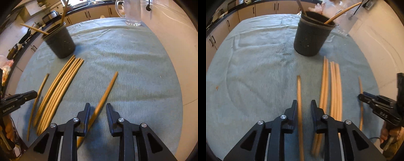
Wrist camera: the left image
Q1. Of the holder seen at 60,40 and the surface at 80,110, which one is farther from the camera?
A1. the holder seen at 60,40

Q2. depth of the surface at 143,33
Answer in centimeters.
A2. approx. 20 cm

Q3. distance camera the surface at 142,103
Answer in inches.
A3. approx. 4 in

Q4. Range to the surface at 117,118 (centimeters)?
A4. approx. 8 cm

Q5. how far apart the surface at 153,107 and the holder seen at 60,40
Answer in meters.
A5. approx. 0.26 m

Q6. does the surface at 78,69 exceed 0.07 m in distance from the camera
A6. yes

